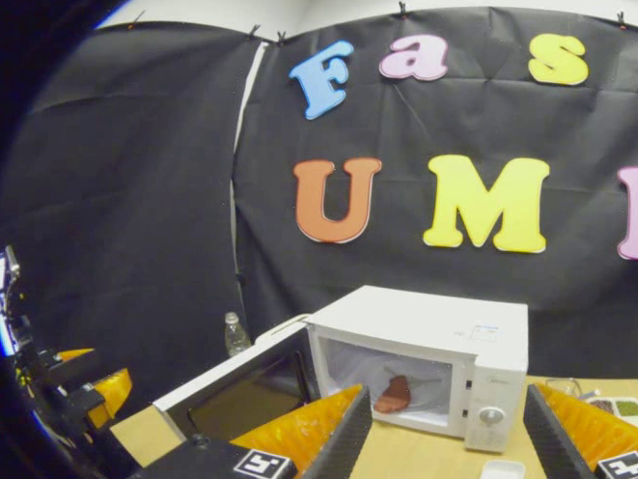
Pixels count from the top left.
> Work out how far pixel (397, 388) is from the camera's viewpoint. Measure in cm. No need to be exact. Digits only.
59
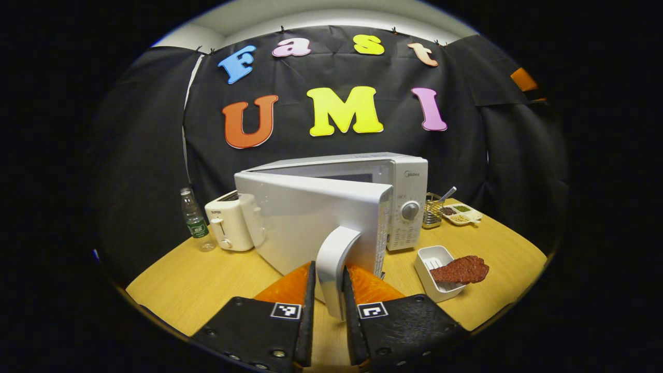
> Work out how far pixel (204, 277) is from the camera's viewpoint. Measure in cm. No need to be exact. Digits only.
25
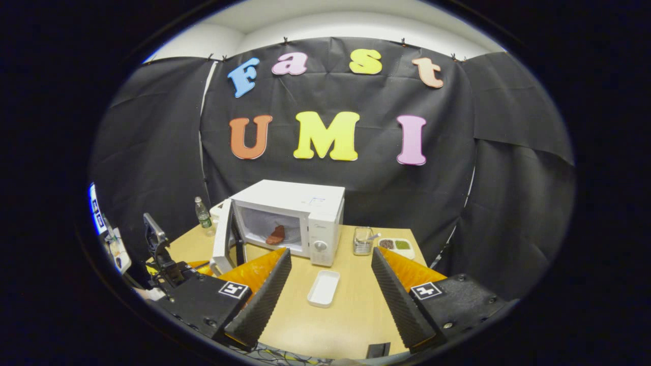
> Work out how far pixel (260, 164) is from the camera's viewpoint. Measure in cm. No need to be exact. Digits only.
92
